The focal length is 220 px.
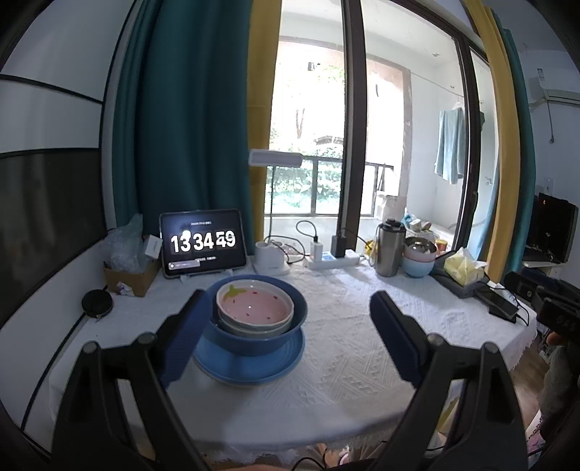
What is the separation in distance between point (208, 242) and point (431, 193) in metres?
2.772

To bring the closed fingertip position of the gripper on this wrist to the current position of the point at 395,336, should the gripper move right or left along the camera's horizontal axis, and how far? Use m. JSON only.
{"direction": "right", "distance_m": 0.047}

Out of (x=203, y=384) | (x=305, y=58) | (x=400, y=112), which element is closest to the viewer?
(x=203, y=384)

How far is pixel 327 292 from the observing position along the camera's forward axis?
0.559 m

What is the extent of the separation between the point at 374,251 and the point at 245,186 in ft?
1.428

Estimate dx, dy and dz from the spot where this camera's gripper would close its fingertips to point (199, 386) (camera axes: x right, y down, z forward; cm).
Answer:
(-13.3, 19.6, 12.7)

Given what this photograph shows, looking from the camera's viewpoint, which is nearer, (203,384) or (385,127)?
(203,384)

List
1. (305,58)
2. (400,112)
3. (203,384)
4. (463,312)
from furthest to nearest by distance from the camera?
1. (400,112)
2. (305,58)
3. (463,312)
4. (203,384)

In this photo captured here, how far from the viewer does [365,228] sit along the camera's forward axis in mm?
2215

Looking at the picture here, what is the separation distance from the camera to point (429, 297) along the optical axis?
0.508 meters

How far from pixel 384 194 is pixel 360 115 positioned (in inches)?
73.20

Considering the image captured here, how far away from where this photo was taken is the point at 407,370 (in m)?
0.068

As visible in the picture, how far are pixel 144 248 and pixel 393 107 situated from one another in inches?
103.52

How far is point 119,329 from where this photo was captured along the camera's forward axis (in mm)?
324

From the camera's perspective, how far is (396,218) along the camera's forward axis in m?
2.428

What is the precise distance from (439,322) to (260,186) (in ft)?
2.013

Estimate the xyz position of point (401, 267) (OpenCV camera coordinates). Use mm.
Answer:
(384, 114, 684)

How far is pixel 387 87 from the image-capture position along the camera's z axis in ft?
6.324

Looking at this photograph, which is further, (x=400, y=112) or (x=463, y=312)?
(x=400, y=112)

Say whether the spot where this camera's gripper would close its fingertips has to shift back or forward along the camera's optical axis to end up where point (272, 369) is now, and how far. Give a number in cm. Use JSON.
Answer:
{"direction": "forward", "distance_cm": 16.4}

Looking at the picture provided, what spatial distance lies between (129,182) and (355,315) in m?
0.715

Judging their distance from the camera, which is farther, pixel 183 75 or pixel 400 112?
pixel 400 112

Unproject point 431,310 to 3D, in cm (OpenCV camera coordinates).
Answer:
(36.2, 19.2, 45.3)

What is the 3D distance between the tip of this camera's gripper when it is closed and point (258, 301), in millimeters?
258

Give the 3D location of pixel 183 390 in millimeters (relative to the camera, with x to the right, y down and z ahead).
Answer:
(-157, 233, 243)

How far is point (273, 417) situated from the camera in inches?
8.89

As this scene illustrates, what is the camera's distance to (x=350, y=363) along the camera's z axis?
1.079 ft
